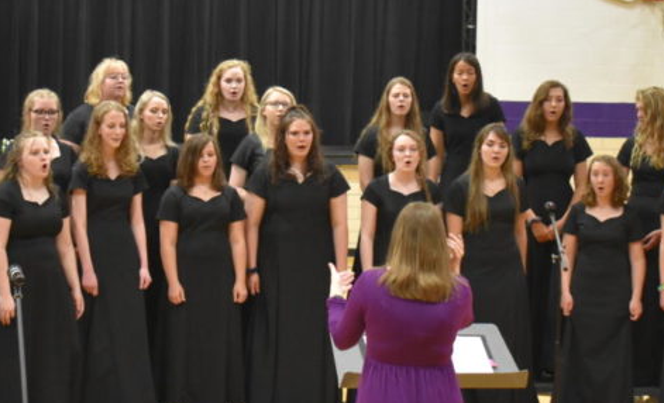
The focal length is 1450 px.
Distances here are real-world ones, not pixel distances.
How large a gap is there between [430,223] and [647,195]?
314 cm

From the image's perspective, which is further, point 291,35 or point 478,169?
point 291,35

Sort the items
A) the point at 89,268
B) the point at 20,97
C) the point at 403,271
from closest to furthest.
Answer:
1. the point at 403,271
2. the point at 89,268
3. the point at 20,97

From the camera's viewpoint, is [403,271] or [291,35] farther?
[291,35]

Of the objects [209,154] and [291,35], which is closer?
[209,154]

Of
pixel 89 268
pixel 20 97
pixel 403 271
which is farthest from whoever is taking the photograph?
pixel 20 97

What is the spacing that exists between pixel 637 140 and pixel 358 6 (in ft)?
16.9

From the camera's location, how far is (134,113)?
23.2ft

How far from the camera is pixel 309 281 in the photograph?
22.9ft

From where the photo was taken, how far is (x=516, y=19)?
11.9 m

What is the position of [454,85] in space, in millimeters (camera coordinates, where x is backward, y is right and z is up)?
(-8003, 672, 639)

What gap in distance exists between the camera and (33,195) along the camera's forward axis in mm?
6391

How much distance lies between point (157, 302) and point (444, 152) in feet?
6.48

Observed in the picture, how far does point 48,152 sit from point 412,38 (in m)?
6.56

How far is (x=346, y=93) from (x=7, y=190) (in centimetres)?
646

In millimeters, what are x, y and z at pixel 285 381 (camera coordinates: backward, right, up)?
(-6975, -224, -864)

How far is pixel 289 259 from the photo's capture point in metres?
6.97

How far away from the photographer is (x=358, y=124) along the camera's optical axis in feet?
41.3

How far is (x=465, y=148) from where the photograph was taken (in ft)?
26.4

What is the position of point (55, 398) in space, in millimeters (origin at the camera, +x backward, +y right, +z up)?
(-6490, -1243, -886)

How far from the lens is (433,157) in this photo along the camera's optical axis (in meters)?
8.25

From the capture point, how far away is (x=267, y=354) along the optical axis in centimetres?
699

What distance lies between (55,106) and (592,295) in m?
2.77
